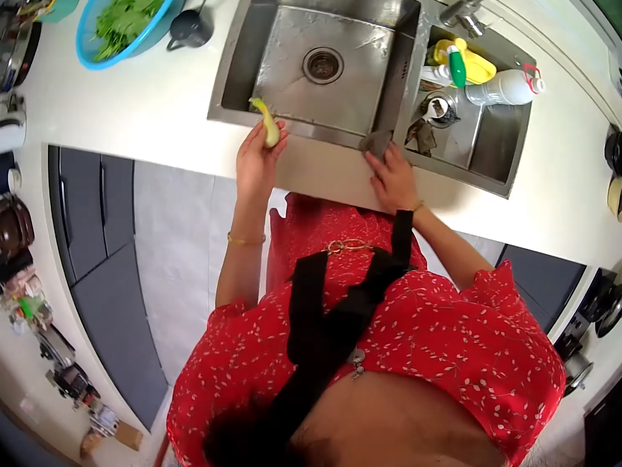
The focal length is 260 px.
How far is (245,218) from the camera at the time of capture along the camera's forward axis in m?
0.365

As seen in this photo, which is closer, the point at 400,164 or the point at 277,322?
the point at 277,322

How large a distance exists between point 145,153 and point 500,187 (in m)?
0.878

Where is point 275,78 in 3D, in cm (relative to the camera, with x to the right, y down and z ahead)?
(-10.5, -42.3, 60.7)

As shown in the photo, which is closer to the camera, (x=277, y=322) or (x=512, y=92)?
(x=277, y=322)

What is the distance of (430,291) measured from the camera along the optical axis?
0.212 m

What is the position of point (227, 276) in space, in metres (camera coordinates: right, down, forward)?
(-0.128, 0.066, 0.373)

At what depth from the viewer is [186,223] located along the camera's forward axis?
1.384 meters

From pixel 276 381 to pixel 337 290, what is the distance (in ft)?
0.367

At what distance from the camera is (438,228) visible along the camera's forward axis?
1.357 feet

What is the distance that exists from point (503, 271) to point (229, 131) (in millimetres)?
553

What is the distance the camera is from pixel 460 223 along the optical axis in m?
0.549

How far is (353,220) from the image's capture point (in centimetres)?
49.7

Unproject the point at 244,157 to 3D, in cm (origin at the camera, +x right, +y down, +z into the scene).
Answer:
(-9.5, -10.6, 34.4)

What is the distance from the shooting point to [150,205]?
1269 mm

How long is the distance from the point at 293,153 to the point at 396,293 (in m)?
0.367

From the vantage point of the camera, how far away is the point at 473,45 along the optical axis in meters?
0.368

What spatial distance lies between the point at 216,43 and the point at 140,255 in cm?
152.0

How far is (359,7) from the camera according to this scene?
496mm

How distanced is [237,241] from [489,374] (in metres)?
0.348
